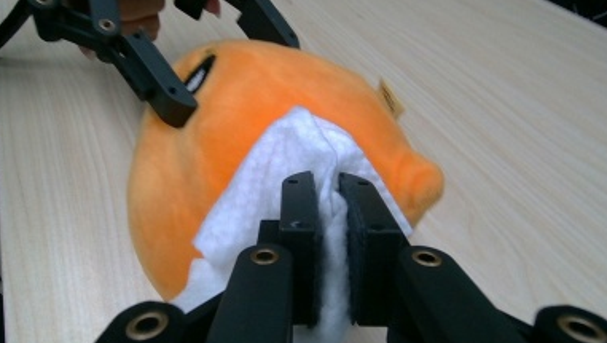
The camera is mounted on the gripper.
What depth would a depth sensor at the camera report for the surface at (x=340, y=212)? Relative to the camera, the surface at (x=340, y=212) sits at a depth of 9.1 cm.
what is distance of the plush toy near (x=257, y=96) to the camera Seen from the camera, the plush toy near (x=257, y=96) lies at a depth of 11.9 cm.
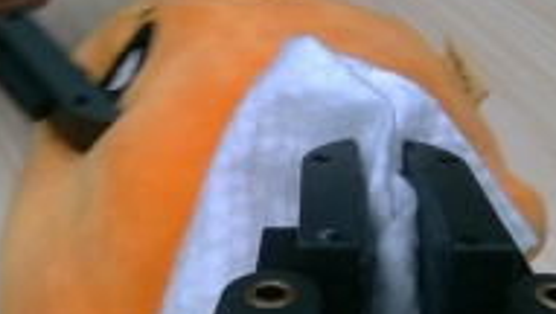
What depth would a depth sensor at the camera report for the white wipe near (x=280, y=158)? Relative to the camera, the white wipe near (x=280, y=158) sits at a depth of 9.9 cm.
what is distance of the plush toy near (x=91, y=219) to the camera Seen from the camera, the plush toy near (x=91, y=219) lies at a depth of 11.4 cm.
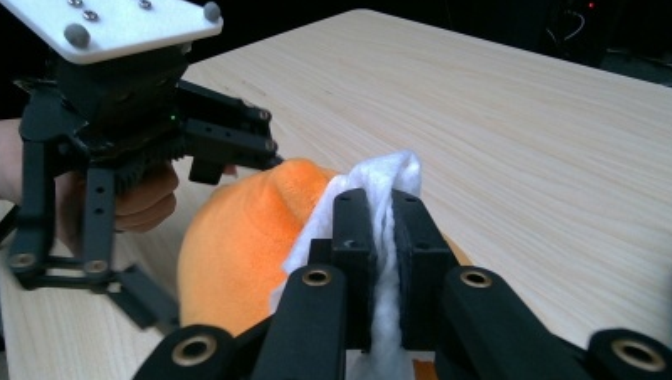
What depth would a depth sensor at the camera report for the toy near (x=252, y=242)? Relative to the camera, the toy near (x=252, y=242) sits at a depth of 11.4 cm.
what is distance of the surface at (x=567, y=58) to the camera Seen from the camera, the surface at (x=567, y=58) lies at a depth of 147.6 cm.
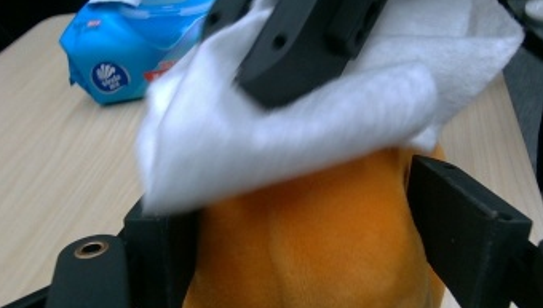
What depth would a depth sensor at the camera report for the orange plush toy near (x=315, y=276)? Relative to the camera, the orange plush toy near (x=315, y=276) sits at a depth of 7.0 cm.
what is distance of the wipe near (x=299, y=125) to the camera Seen from the camera, the wipe near (x=299, y=125) lies at a depth of 6.7 cm.
